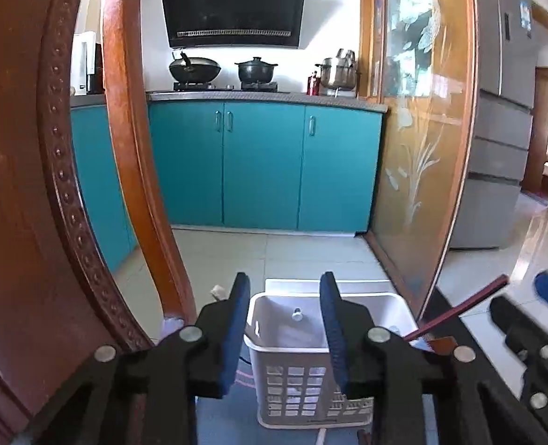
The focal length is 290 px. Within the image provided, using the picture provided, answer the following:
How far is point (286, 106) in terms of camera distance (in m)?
1.375

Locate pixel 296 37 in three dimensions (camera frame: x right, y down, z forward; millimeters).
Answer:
(138, -1195, 1590)

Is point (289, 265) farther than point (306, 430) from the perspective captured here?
Yes

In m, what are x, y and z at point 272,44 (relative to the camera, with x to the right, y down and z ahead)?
(-0.016, -1.151, 1.618)

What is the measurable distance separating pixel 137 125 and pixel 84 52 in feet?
2.988

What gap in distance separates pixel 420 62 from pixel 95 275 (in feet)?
4.384

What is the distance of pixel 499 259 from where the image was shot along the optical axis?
1469 millimetres

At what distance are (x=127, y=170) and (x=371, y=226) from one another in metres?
1.568

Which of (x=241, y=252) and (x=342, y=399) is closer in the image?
(x=342, y=399)

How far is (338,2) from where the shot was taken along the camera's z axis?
1.564 meters

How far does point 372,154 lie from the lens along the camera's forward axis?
58.42 inches

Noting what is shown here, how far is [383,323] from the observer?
0.264m

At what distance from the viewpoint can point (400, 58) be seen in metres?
1.183

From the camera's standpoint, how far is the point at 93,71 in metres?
0.796

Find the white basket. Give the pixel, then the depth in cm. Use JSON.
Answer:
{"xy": [295, 381], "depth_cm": 22.2}

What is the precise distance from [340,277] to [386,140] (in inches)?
30.23

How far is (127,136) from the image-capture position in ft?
0.755
